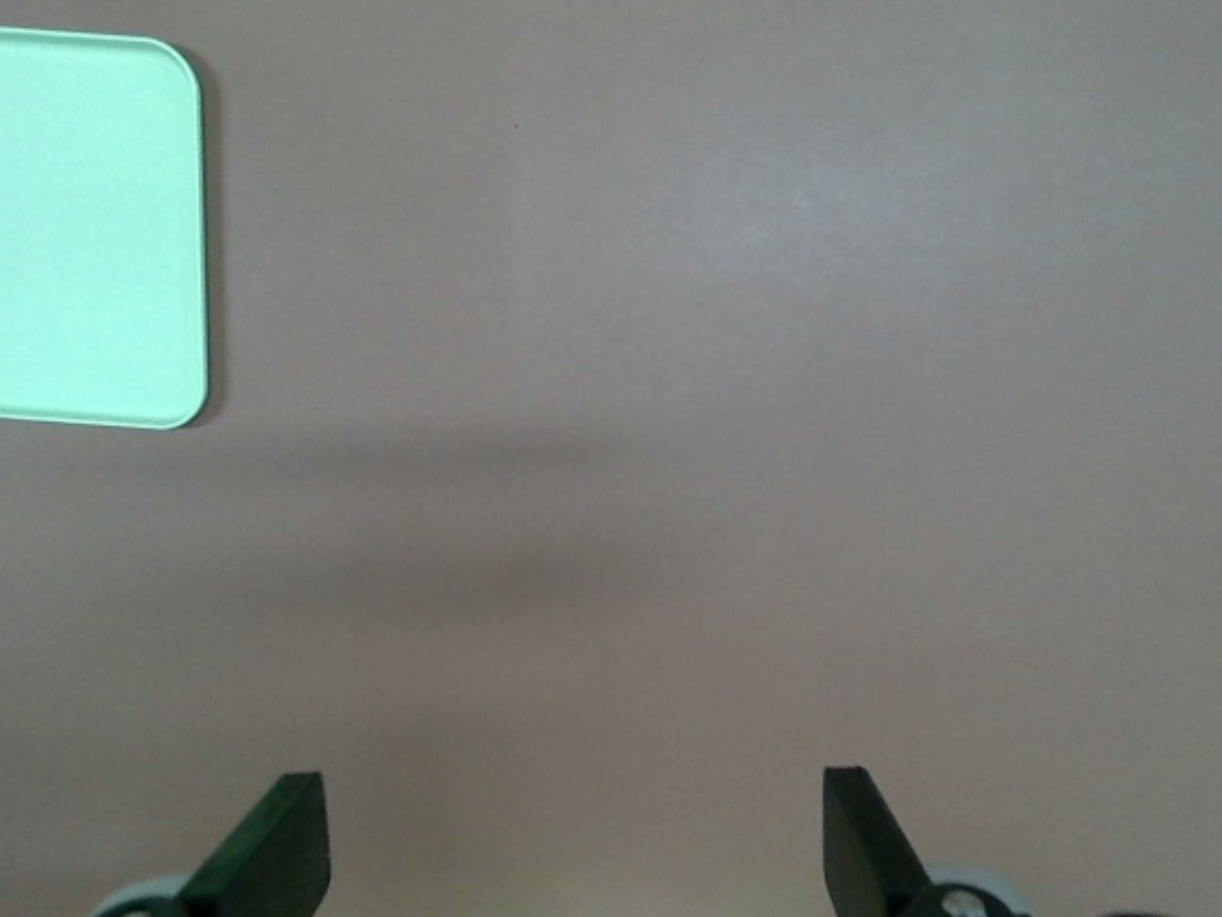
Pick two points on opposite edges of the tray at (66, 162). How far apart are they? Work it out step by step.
Real span ≈ 26.7 cm
Edge pixels: (67, 33), (67, 420)
Span in pixels = 420 - 33 = 387 px
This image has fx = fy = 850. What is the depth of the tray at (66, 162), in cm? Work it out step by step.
Depth = focal length · real span / span in pixels = 850 · 26.7 / 387 = 58.6 cm
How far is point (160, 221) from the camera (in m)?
0.590
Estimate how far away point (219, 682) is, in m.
0.664
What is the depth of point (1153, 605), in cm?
62.4
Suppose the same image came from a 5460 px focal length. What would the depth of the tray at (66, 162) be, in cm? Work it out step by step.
Depth = focal length · real span / span in pixels = 5460 · 26.7 / 387 = 376.7 cm
